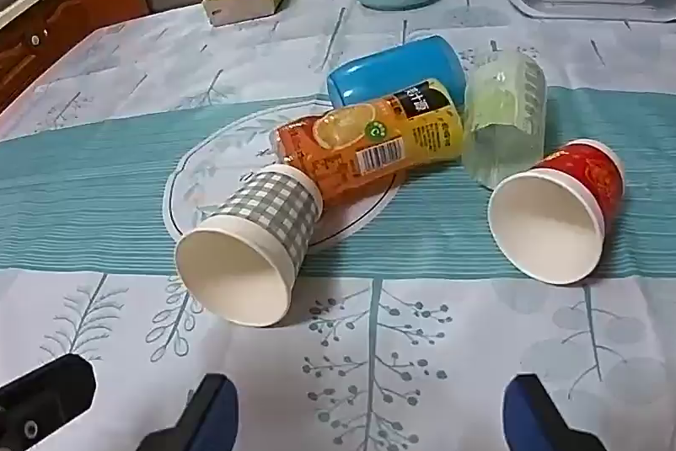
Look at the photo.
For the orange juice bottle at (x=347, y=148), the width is 53 mm.
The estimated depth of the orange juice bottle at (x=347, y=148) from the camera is 332 mm.
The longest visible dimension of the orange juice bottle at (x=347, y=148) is 115 mm.
